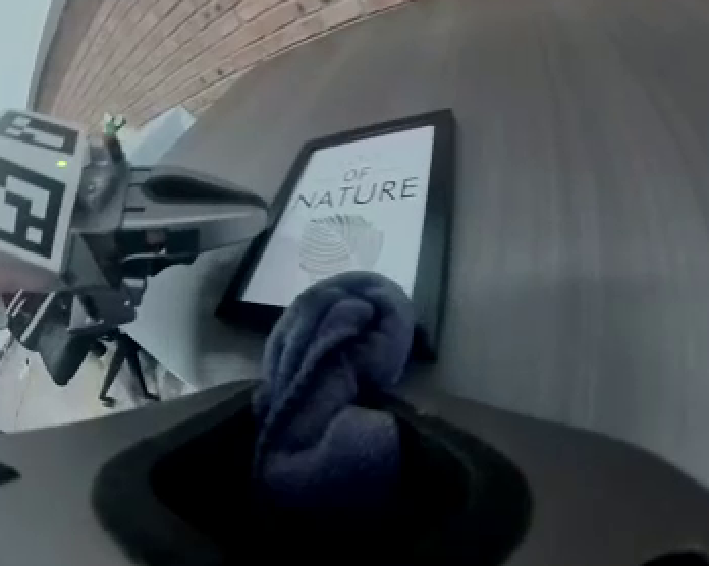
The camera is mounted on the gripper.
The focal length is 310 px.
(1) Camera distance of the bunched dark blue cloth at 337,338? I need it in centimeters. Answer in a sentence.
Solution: In camera coordinates, the bunched dark blue cloth at 337,338 has a depth of 9.5 cm.
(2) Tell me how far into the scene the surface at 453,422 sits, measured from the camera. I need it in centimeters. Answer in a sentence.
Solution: From where the picture was taken, the surface at 453,422 is about 7.6 cm away.
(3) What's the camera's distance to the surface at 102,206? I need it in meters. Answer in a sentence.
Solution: In this image, the depth of the surface at 102,206 is roughly 0.144 m.
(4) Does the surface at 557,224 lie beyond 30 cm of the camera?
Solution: No.
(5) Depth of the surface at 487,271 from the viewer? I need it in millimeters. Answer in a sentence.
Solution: From the lens, the surface at 487,271 is about 166 mm away.
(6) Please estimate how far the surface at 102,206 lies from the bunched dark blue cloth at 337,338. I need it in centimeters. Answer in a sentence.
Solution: A string stretched from the surface at 102,206 to the bunched dark blue cloth at 337,338 would measure 16.4 cm.
